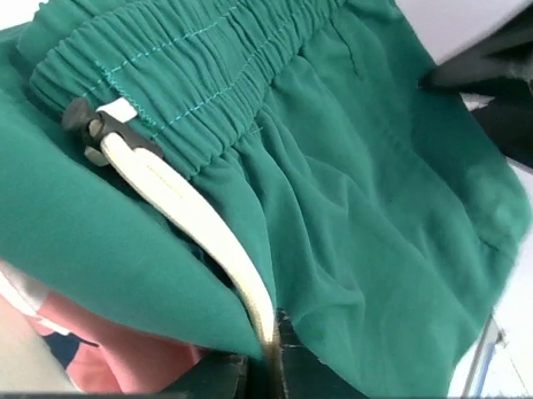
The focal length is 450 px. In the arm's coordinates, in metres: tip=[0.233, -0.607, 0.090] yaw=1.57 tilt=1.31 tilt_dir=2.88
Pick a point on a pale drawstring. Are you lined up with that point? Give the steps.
Pale drawstring: pixel (183, 201)
Where the gripper would land if lowered vertically: (258, 318)
Gap right in the picture ≈ -0.047 m
Gap up in the picture ≈ 0.018 m
Picture right, in the arm's axes = (cos(yaw), sin(yaw)) = (cos(1.57), sin(1.57)) = (0.001, 1.000)
Picture up, in the arm's axes = (-sin(yaw), cos(yaw)) = (-1.000, 0.001)
Move = gap right * picture right + gap up * picture up = -0.047 * (0.001, 1.000) + 0.018 * (-1.000, 0.001) = (-0.018, -0.047) m
New position = tip + move = (0.233, -0.607) + (-0.018, -0.047) = (0.215, -0.654) m
Length of the move = sqrt((-0.018)^2 + (-0.047)^2) = 0.050 m
Lined up (within 0.02 m)? 0.050 >= 0.02, so no
